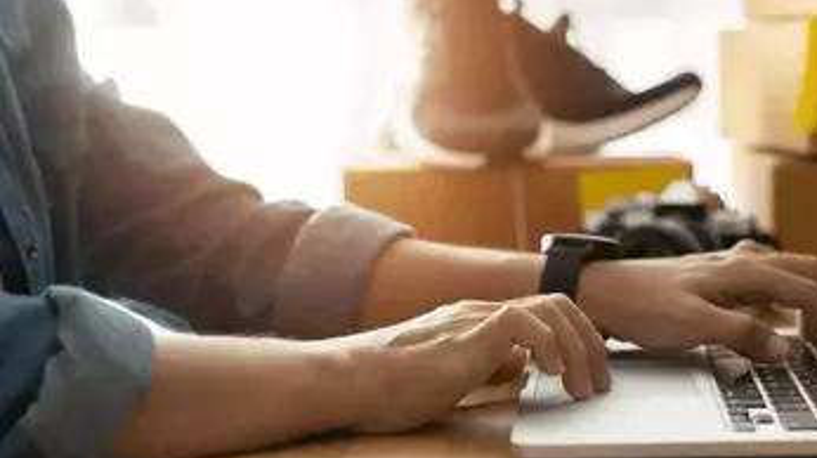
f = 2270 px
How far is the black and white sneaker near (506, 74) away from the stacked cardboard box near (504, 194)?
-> 0.1 m
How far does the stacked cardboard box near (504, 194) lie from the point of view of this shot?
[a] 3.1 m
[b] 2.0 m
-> [b] 2.0 m
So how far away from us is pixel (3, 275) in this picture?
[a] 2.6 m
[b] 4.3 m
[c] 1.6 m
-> [c] 1.6 m
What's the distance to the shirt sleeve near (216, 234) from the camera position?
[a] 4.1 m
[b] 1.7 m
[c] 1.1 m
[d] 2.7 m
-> [b] 1.7 m
